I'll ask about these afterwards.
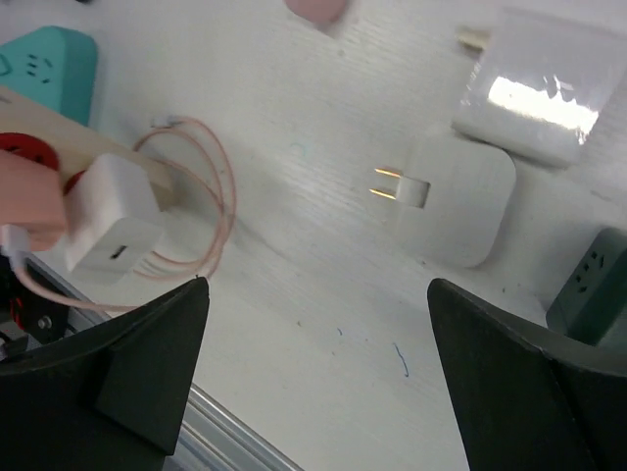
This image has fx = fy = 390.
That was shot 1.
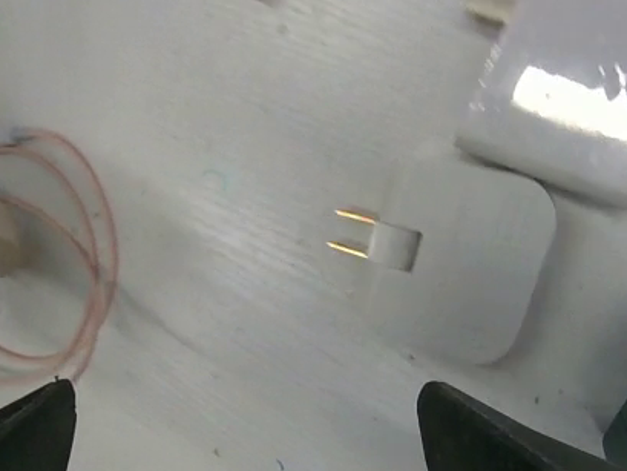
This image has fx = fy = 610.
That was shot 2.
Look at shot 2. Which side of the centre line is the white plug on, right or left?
Right.
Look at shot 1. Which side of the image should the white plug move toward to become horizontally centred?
Left.
